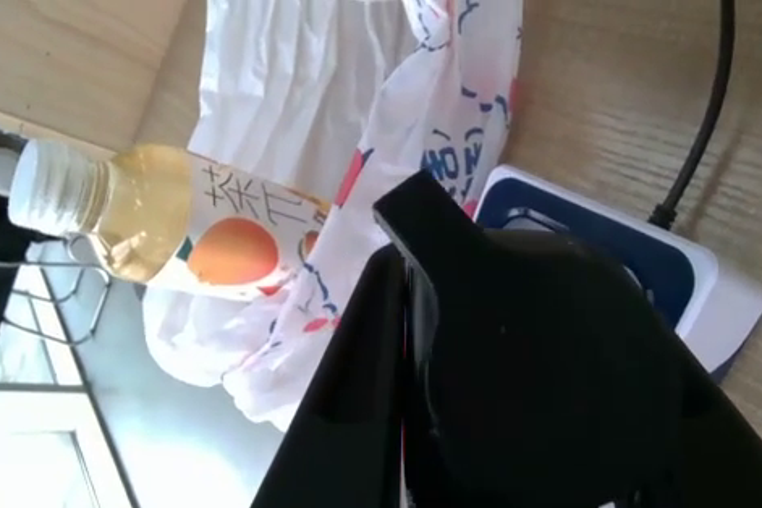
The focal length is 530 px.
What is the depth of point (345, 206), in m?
0.233
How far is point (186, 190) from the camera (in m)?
0.247
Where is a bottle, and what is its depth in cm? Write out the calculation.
Position in the image: (198, 230)
Edges: (137, 282), (186, 150)
Size in the image = sqrt((186 - 137)^2 + (282 - 150)^2) = 141 px
Real size: about 6.7 cm
Depth = focal length * real size / size in the image = 530 * 6.7 / 141 = 25.2 cm
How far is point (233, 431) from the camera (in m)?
1.679
